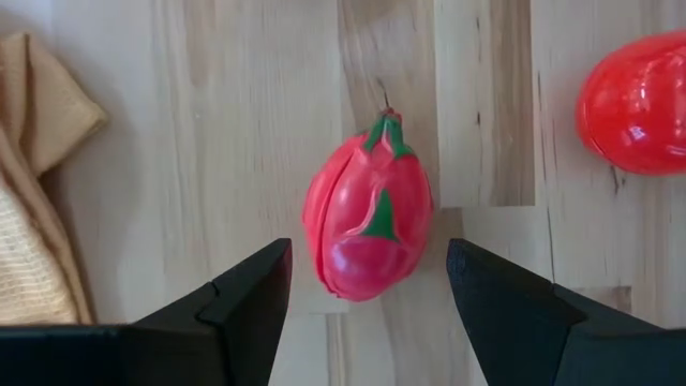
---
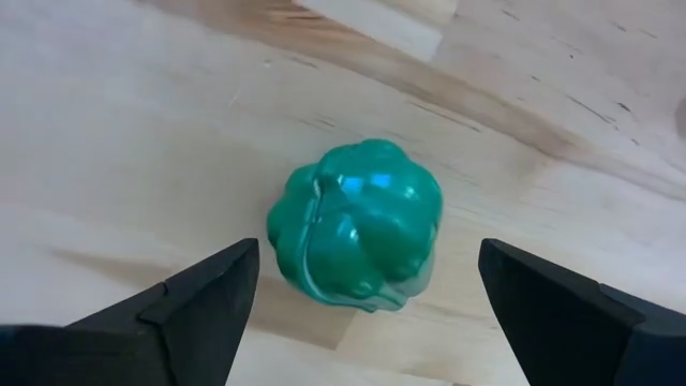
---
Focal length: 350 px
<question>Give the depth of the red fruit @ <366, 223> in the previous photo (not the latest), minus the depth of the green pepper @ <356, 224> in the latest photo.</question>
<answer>2.4 cm</answer>
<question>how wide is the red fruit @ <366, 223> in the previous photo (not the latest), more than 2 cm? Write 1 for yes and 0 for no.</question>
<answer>1</answer>
